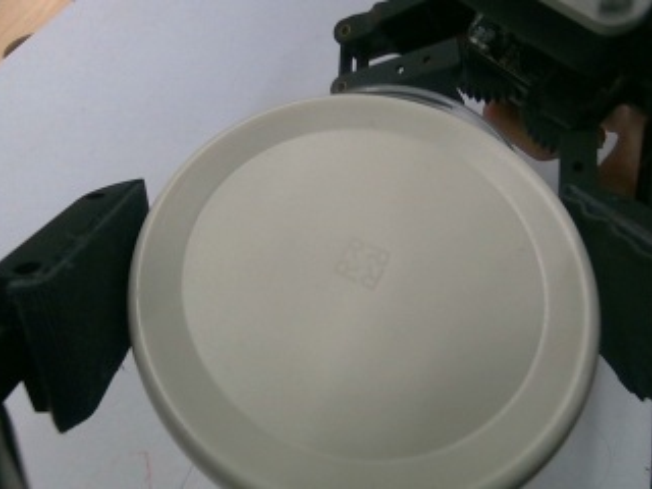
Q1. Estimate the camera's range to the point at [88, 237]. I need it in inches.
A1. 2.7 in or so.

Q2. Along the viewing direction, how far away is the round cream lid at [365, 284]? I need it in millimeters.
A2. Depth: 73 mm.

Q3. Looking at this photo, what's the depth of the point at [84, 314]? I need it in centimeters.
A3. Its depth is about 6.6 cm.

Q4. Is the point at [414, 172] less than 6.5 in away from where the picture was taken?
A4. yes

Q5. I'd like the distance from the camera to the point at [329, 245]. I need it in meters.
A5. 0.075 m.

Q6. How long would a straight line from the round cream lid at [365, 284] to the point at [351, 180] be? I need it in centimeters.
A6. Straight line: 1.9 cm.

